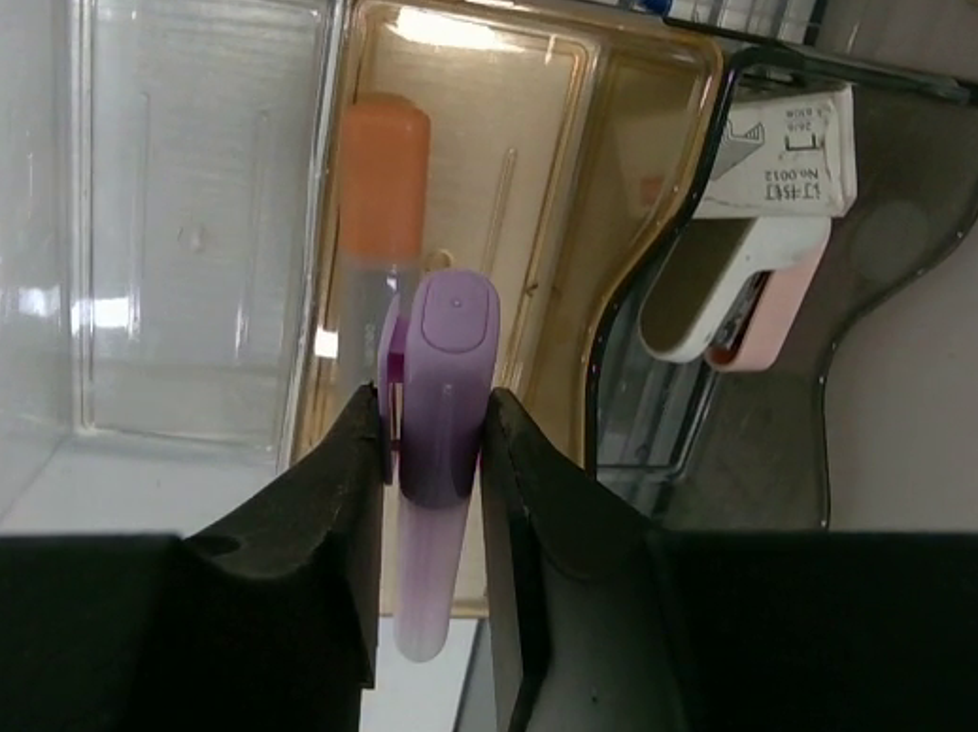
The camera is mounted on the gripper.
Operator: Would a camera move just long enough to touch the lilac marker near 454,325 be too short to touch the orange-cap highlighter near 386,131?
Robot: Yes
Operator: To stretch a string straight from the camera to one object, which needs the longer string, the lilac marker near 454,325 or the orange-cap highlighter near 386,131?
Robot: The orange-cap highlighter
